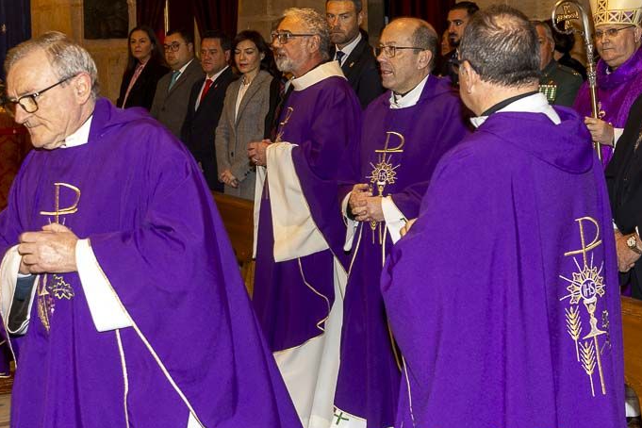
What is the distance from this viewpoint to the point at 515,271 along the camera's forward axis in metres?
2.68

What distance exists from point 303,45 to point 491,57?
2.42 meters

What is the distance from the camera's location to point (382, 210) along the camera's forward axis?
414 cm

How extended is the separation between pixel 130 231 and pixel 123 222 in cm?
9

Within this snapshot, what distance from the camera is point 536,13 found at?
8.11m

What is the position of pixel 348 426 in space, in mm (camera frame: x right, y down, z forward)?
(113, 885, 4645)

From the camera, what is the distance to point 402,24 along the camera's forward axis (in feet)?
14.4

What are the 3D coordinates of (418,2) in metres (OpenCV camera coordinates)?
(1.19, -2.59, 13.35)

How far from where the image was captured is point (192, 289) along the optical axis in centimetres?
302

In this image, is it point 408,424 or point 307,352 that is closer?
point 408,424

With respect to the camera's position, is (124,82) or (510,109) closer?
(510,109)

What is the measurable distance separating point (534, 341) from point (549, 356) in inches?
2.3

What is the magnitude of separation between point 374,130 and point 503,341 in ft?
6.67

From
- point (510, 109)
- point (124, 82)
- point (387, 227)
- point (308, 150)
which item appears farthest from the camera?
point (124, 82)

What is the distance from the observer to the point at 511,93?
2.74m

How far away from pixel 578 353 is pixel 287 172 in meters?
2.42

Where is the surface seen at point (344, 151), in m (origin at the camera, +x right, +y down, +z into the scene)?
(0.11, -0.28, 4.98)

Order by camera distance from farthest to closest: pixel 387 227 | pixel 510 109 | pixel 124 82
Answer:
pixel 124 82
pixel 387 227
pixel 510 109

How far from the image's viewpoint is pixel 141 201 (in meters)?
3.07

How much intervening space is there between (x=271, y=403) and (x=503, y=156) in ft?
3.34

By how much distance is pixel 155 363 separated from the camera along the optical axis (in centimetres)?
304

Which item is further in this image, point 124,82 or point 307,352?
point 124,82

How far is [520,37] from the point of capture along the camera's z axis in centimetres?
271
